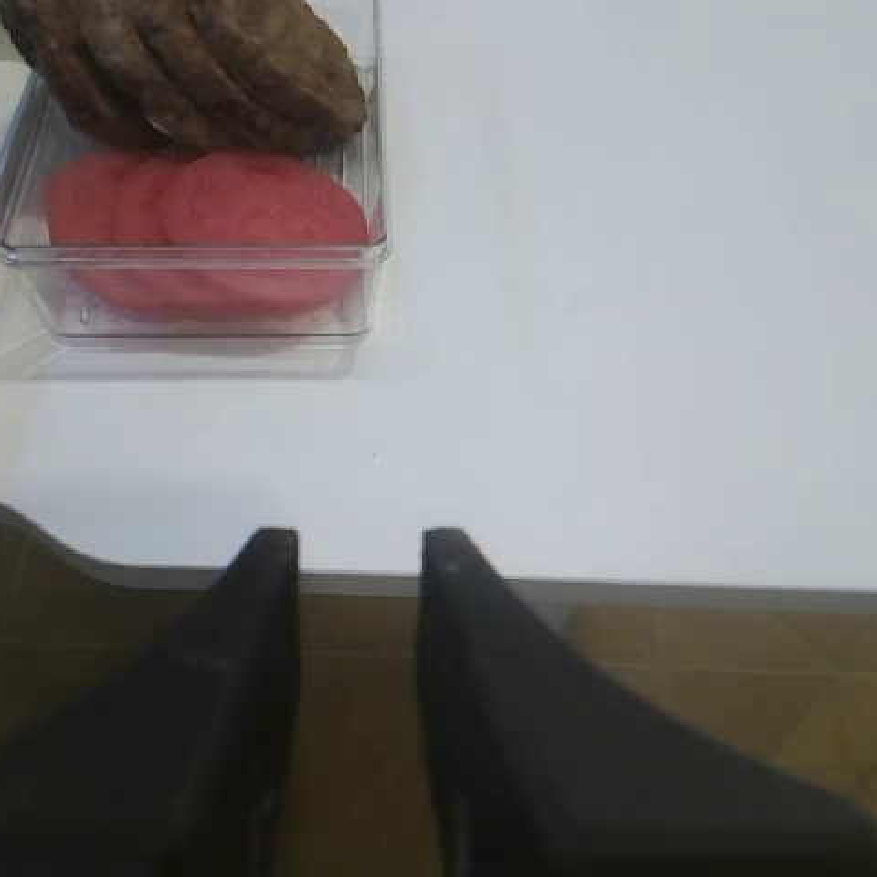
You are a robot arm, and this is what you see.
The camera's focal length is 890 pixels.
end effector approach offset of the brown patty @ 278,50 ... 28.4 centimetres.
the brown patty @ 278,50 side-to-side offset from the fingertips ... Left 3.2 centimetres.
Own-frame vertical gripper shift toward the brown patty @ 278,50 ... Up.
